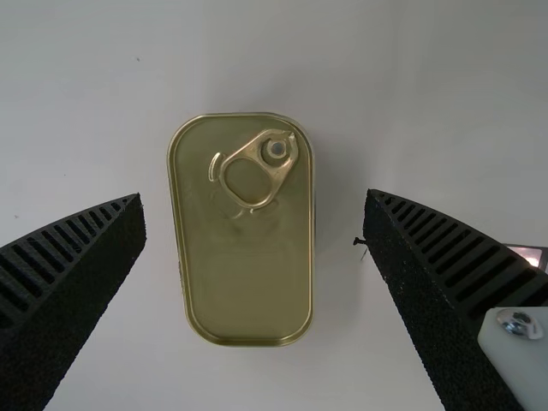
What is the depth value of the surface at [406, 135]?
=> 0.177m.
camera to the surface at [230, 304] distance pls
=> 0.152m.
The surface at [223, 219] closer than the surface at [322, 247]? True or false?
=> True.
Is the gap between the camera and the surface at [244, 265] smaller than 0.3m? True or false?
=> True.
Can you tell how far the surface at [140, 330] is from the camera?
=> 0.211m.
Roughly how far is the surface at [406, 135] from the surface at [223, 219] in the actual scene?
=> 0.107m.
is the camera less than 0.3m away from the surface at [409, 162]
True or false?
=> True.
